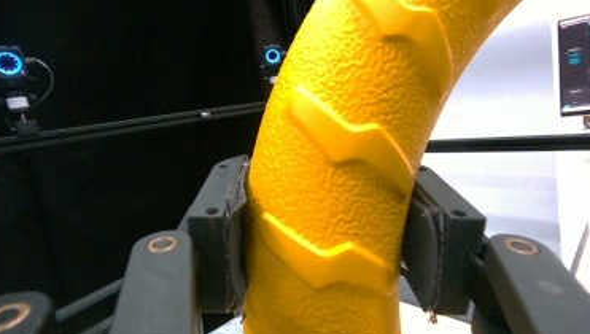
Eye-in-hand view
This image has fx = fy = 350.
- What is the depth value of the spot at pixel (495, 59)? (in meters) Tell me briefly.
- Somewhere near 1.47 metres.
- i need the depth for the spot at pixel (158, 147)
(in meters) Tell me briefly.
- It's about 1.21 metres away.
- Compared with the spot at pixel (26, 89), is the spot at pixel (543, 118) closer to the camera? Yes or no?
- No.
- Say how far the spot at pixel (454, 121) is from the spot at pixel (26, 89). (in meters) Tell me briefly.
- Just about 1.64 metres.
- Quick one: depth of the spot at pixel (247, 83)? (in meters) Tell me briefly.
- About 1.44 metres.
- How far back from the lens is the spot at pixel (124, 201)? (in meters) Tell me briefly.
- 1.16 metres.
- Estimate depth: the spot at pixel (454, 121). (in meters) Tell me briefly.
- About 1.63 metres from the camera.
